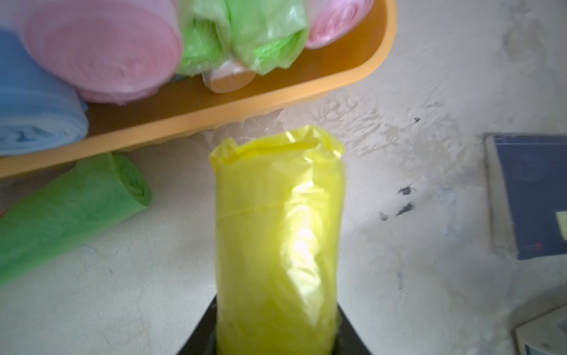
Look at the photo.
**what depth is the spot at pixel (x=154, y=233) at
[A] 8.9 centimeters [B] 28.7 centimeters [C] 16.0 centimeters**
[C]

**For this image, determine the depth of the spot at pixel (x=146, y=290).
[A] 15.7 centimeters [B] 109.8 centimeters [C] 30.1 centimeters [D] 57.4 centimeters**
[A]

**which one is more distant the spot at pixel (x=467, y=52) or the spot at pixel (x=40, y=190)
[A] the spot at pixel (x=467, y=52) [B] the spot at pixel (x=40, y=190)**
[A]

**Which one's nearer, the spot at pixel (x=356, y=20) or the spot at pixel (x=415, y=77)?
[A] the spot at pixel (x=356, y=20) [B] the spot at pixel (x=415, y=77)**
[A]

